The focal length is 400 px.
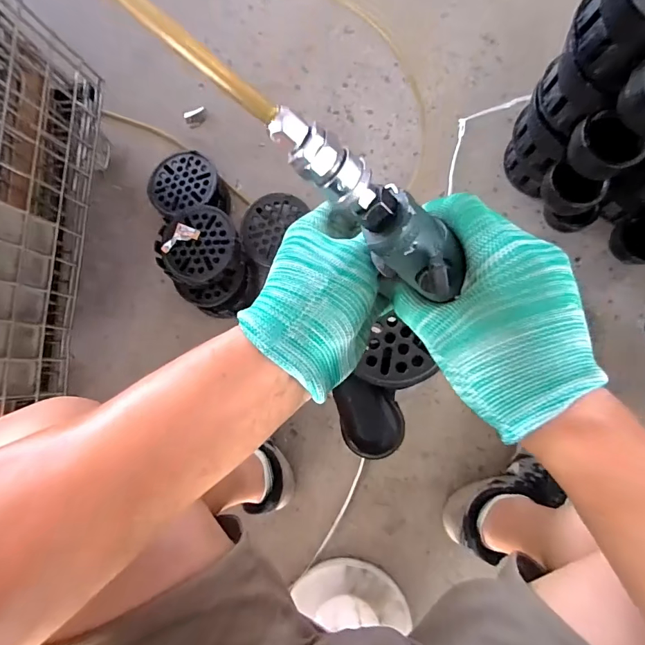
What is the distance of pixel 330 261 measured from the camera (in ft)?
0.74

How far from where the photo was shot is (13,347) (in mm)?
526

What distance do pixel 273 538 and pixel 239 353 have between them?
2.064 ft

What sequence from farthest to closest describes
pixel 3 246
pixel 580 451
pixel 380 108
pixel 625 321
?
pixel 380 108 → pixel 625 321 → pixel 3 246 → pixel 580 451

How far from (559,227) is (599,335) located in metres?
0.23

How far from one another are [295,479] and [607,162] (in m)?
0.65

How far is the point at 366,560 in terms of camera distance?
0.70m

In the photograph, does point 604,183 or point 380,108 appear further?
point 380,108

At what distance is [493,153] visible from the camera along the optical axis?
2.394ft

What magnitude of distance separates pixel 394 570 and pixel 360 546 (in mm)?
70

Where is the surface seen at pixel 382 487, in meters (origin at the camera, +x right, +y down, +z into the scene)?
(0.105, 0.289, 0.702)

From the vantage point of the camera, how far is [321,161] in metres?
0.17

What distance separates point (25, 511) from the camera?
184 millimetres

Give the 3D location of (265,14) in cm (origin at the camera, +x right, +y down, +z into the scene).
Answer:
(-12.2, -65.8, 85.5)

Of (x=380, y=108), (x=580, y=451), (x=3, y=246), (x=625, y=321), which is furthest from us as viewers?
(x=380, y=108)

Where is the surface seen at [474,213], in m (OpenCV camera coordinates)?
(0.081, -0.058, 0.213)

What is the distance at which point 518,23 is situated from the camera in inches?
29.48

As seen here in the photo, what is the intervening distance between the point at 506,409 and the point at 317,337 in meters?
0.10

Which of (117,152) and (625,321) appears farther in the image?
(117,152)

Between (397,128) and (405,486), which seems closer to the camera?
(405,486)

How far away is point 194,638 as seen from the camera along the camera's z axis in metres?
0.30

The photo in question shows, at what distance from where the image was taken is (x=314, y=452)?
2.353 ft

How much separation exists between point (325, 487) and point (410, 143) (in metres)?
0.66
